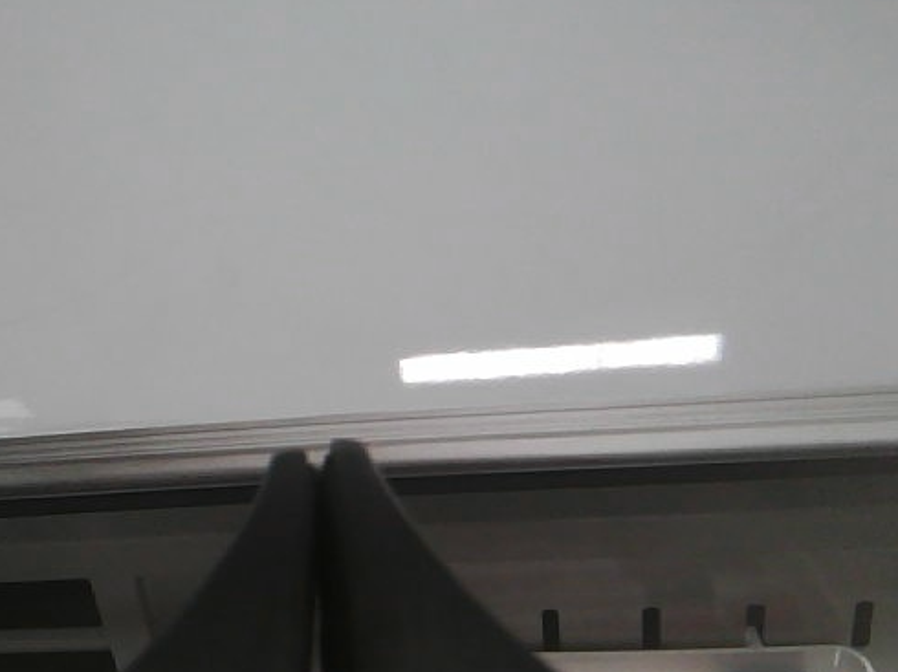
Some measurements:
Q: How far forward, along the gripper's axis, is the blank whiteboard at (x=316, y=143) from the tips of the jaws? I need it in inches. Format: JSON
A: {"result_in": 8.7}
